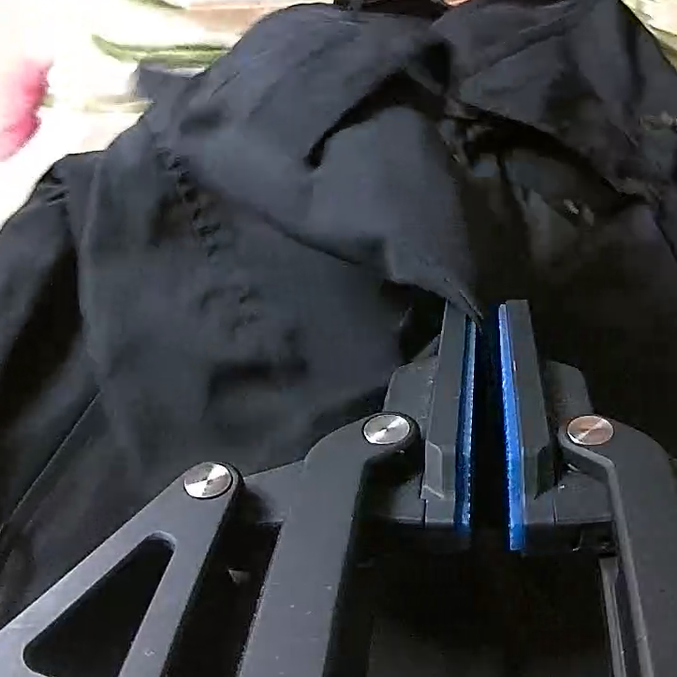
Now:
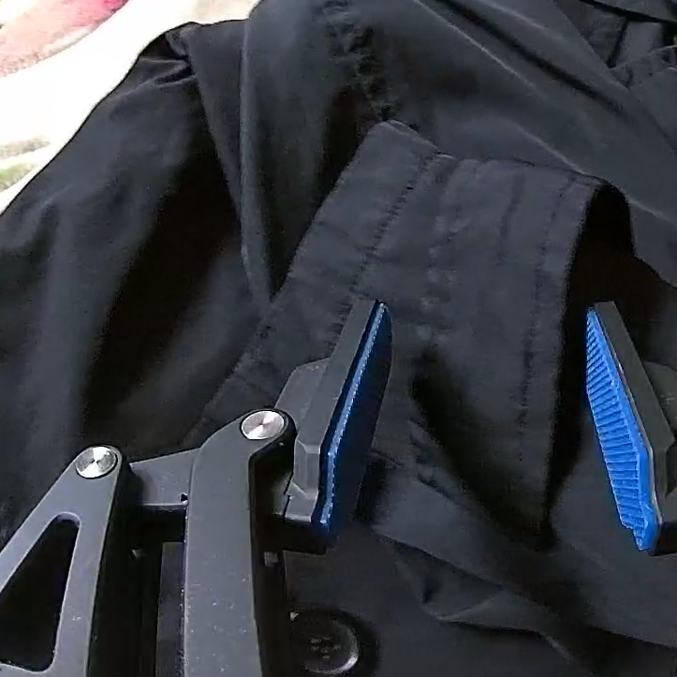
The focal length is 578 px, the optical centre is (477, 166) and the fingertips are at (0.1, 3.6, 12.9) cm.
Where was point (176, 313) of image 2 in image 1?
[51, 369]
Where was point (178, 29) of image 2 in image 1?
[62, 159]
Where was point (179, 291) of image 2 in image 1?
[58, 356]
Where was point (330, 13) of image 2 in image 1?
[161, 140]
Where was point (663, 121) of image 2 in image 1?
[450, 206]
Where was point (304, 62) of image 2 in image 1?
[137, 178]
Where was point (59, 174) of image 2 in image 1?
out of view
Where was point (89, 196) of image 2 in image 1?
out of view
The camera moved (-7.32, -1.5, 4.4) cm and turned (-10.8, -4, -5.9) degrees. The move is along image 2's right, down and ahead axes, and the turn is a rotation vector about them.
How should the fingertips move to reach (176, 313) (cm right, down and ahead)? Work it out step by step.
In image 1: (51, 369)
Lens distortion: too large to triangulate
Estimated depth ≈ 15.2 cm
Right of the camera ≈ -9.0 cm
Down from the camera ≈ 4.4 cm
From the fingertips = (right, down, depth) - fingertips = (-9.0, 4.4, 15.2) - (0.1, 3.6, 12.9) = (-9.1, 0.8, 2.3) cm
Between the fingers? no
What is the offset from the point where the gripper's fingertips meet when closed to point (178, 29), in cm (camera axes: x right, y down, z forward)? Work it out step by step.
In image 1: (62, 159)
Lens distortion: too large to triangulate
Estimated depth ≈ 19.5 cm
Right of the camera ≈ -11.4 cm
Down from the camera ≈ -5.2 cm
From the fingertips = (right, down, depth) - fingertips = (-11.4, -5.2, 19.5) - (0.1, 3.6, 12.9) = (-11.5, -8.8, 6.6) cm
Between the fingers? no
